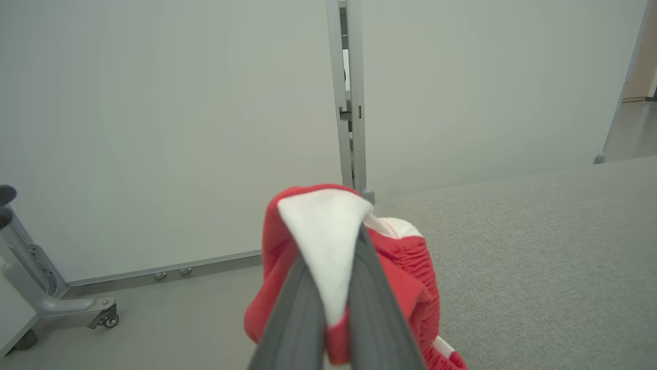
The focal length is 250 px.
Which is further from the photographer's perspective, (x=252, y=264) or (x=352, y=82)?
(x=252, y=264)

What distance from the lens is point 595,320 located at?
0.209 metres

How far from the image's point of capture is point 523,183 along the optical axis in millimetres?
456

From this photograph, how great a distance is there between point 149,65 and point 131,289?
0.703m

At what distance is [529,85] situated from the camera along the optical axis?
2.364 ft

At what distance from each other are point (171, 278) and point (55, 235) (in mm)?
343

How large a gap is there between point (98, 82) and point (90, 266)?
55.3 cm

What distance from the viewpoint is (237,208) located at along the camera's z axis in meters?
0.741

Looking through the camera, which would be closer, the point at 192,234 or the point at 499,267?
the point at 499,267

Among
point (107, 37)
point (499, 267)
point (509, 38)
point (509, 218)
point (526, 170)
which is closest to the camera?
point (499, 267)

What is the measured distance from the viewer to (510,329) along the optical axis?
22.4 cm

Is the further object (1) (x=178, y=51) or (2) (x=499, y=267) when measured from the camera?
(1) (x=178, y=51)

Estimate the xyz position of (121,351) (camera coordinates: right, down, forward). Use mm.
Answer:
(-520, 419, 603)

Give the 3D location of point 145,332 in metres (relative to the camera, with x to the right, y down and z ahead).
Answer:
(-0.489, 0.394, 0.650)

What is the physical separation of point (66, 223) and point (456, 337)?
0.964 metres

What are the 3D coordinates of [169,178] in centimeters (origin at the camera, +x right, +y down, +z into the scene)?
(-43.1, -1.8, 67.5)

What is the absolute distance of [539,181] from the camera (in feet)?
1.502

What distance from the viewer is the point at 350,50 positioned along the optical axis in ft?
2.057

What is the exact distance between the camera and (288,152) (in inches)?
27.60

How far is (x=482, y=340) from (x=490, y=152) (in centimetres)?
72.0

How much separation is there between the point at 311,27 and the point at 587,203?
2.076 ft

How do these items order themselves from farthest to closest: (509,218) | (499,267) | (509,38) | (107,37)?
(509,38)
(107,37)
(509,218)
(499,267)

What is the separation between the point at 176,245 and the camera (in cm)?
75.6
